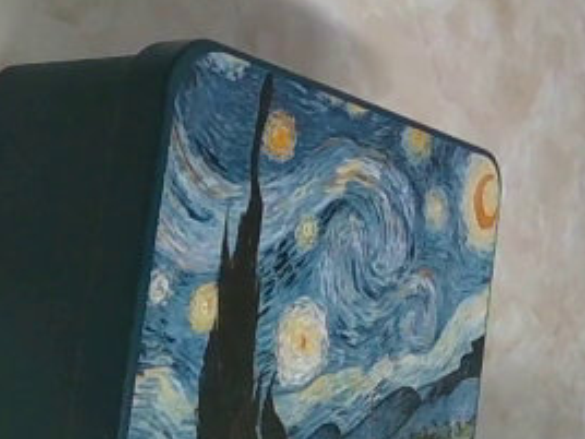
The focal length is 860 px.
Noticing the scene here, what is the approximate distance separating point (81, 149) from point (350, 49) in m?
0.197

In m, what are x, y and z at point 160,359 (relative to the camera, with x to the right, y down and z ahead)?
(-0.029, 0.030, 0.187)

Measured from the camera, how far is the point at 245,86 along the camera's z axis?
0.202 m

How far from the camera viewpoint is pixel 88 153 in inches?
7.78

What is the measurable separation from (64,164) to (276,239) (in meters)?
0.055

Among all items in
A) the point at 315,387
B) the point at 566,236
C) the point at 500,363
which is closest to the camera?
the point at 315,387

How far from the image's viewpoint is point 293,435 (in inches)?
9.00

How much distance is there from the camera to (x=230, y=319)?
0.671 ft

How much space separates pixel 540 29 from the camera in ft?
1.752

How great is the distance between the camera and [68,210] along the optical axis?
0.200m

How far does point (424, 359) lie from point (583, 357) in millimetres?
385

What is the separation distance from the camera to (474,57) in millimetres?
465

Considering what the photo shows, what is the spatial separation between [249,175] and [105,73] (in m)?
0.042

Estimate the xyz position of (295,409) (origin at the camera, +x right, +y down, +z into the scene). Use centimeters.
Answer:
(0.0, 4.9, 22.9)

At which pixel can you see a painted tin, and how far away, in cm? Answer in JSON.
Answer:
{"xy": [291, 341], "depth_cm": 22.5}

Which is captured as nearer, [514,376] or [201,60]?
[201,60]

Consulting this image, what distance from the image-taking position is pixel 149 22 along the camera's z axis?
27.7cm

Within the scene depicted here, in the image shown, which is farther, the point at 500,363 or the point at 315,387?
the point at 500,363
